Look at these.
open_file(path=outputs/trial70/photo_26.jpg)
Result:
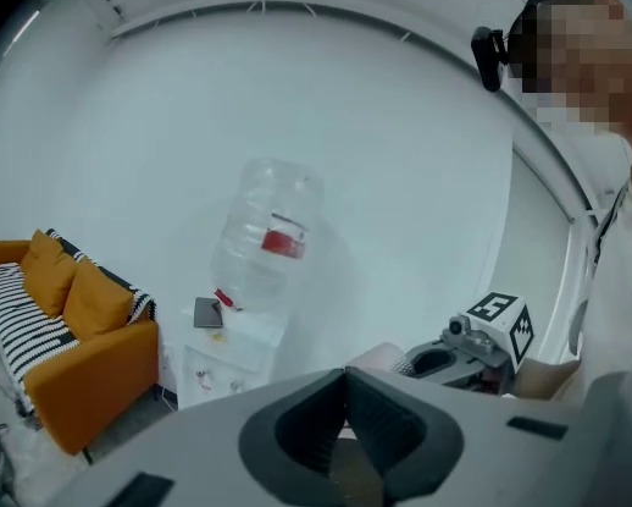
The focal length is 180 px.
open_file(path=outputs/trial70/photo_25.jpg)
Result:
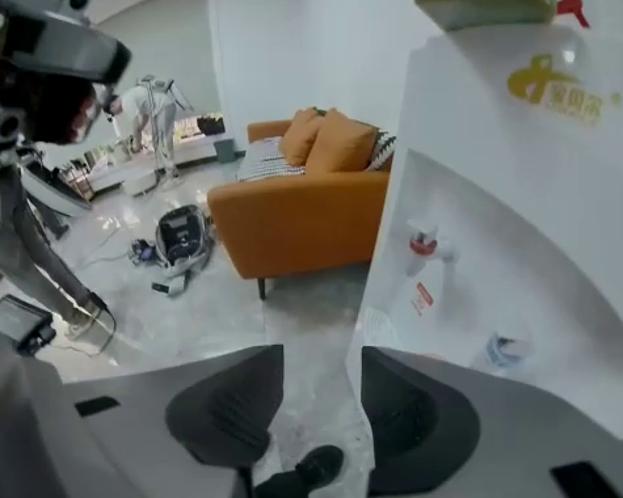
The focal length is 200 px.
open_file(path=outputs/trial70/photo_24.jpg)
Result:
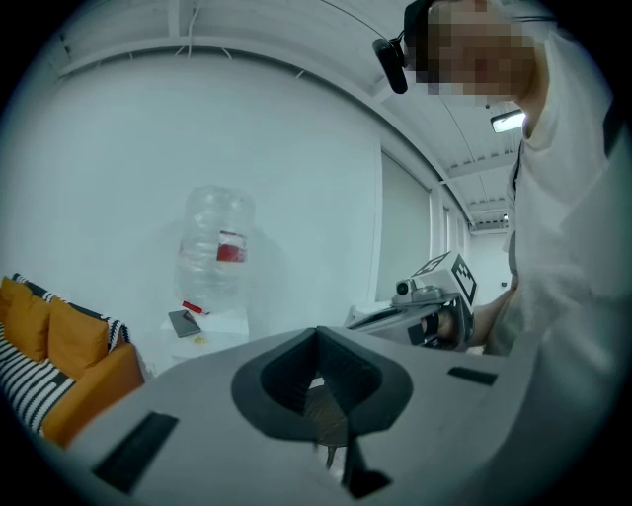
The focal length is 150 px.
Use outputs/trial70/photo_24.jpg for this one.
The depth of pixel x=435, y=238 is 210.4 centimeters.
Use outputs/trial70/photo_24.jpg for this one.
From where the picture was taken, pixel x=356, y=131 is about 115.6 centimeters away.
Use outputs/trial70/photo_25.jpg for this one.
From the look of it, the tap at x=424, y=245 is 15.7 centimeters from the camera.
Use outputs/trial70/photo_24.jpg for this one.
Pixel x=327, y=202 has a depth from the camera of 97.9 centimeters.
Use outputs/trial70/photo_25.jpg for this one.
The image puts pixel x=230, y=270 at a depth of 107.7 centimeters.
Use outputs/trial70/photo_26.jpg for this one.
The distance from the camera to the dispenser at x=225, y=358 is 45.5 centimeters.
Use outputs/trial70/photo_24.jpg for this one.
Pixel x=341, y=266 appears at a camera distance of 101.4 centimeters.
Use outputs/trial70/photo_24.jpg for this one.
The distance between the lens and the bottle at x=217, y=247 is 44.2 centimeters.
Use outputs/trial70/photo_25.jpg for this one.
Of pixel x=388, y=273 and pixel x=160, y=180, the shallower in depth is pixel x=388, y=273.
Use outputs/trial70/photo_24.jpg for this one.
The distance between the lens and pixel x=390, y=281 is 152.3 centimeters.
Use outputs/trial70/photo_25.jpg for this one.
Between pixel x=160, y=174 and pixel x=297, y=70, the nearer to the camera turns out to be pixel x=297, y=70.
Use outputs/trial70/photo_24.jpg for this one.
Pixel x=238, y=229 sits 50.6 centimeters from the camera.
